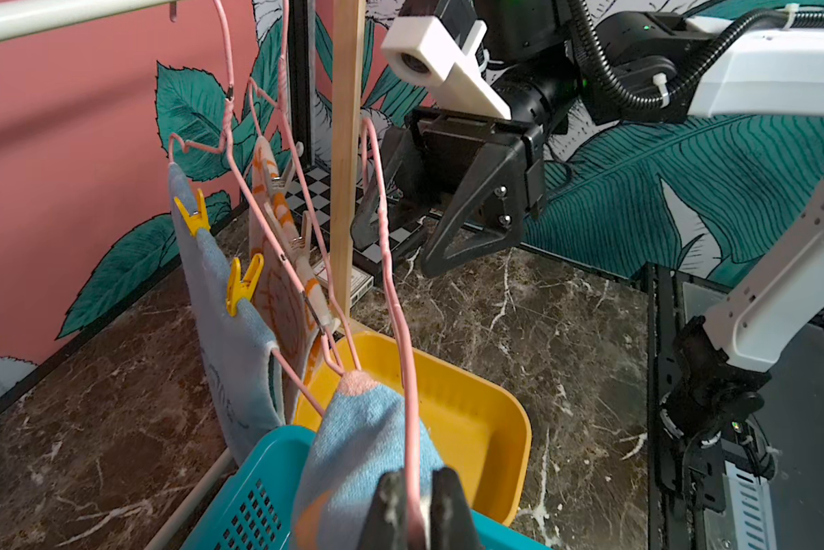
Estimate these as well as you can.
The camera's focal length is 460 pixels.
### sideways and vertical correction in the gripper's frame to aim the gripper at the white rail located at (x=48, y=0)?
To line the gripper up with the white rail located at (x=48, y=0) in its own frame, it should move 165 millimeters left and 80 millimeters up.

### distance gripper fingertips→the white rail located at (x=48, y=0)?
The gap between the jaw tips and the white rail located at (x=48, y=0) is about 250 millimeters.

